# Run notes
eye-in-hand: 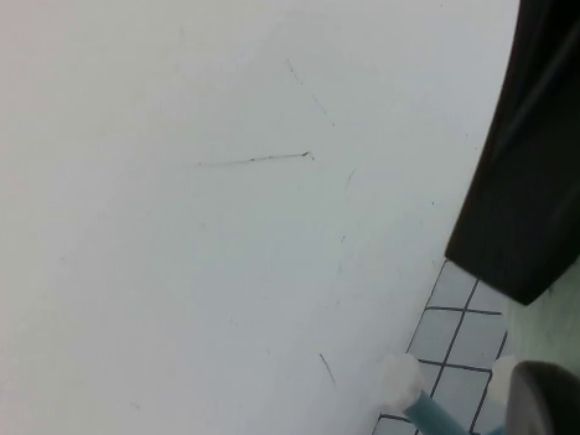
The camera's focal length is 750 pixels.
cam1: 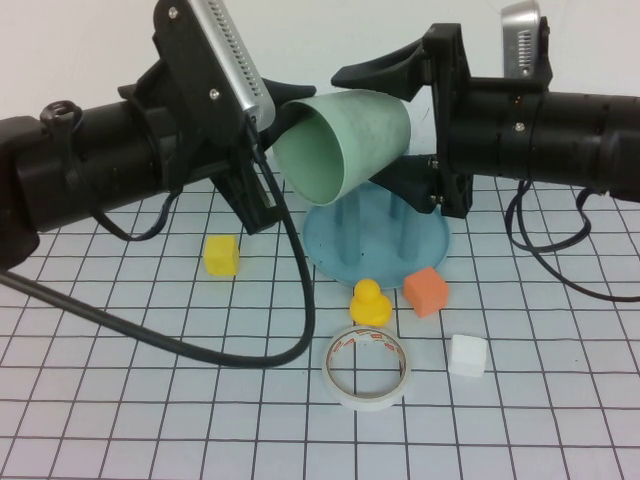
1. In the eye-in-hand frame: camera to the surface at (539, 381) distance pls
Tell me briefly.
0.103 m or so.
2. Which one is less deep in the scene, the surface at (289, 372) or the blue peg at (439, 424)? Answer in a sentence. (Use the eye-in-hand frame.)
The blue peg at (439, 424) is closer to the camera.
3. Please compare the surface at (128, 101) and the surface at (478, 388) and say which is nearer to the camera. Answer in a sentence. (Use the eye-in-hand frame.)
The surface at (128, 101) is nearer.
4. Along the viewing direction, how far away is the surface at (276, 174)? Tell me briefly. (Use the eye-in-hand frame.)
Roughly 0.559 m from the viewpoint.
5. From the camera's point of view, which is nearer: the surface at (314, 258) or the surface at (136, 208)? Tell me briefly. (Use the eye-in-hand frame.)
The surface at (136, 208).
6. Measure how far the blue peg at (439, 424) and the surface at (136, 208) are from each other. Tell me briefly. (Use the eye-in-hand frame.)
Approximately 0.222 m.
